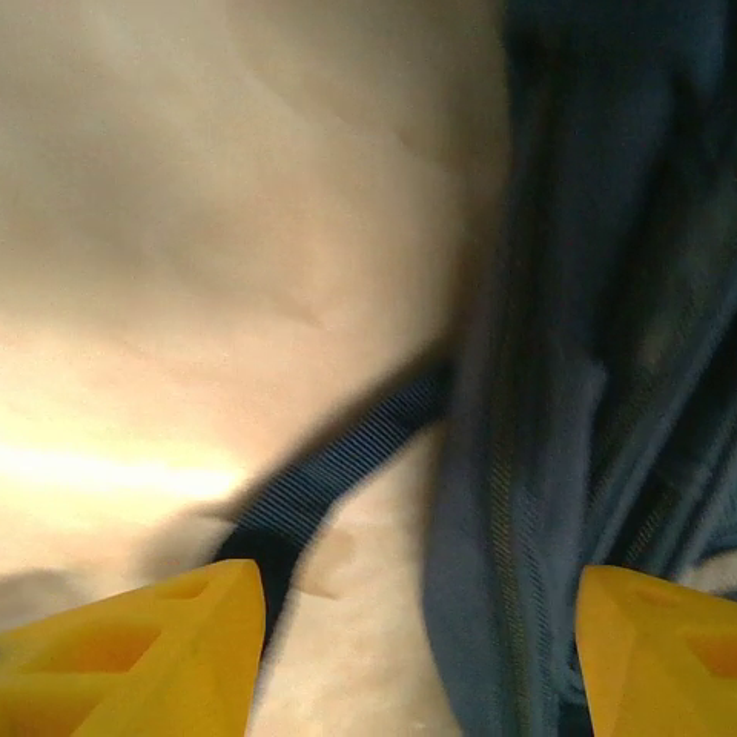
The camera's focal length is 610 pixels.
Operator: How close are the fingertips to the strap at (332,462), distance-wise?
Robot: 0.068 m.
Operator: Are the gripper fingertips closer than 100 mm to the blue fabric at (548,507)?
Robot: Yep.
